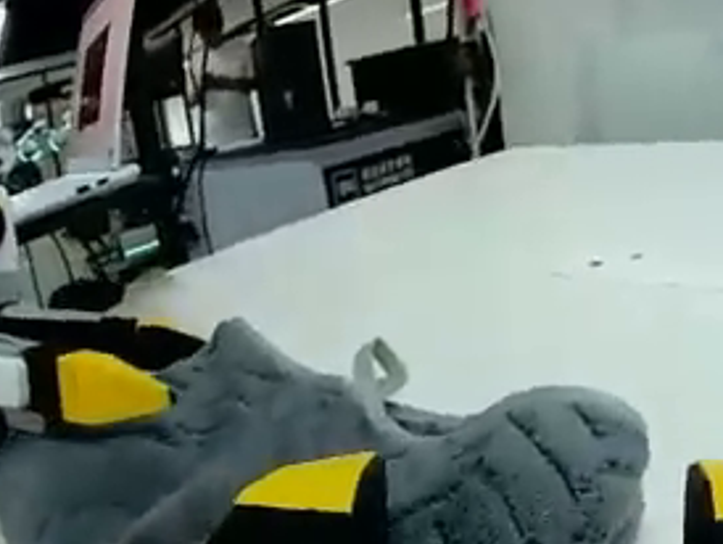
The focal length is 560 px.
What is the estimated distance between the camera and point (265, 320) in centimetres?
44.8

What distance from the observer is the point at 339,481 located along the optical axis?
0.305 ft

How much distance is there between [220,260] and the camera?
24.85 inches

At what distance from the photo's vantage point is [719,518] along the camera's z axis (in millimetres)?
73

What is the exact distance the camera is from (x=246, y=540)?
77mm

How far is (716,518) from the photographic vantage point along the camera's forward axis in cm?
7.3

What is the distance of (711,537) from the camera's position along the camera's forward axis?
7.1 cm

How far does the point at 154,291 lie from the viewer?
52.9 centimetres
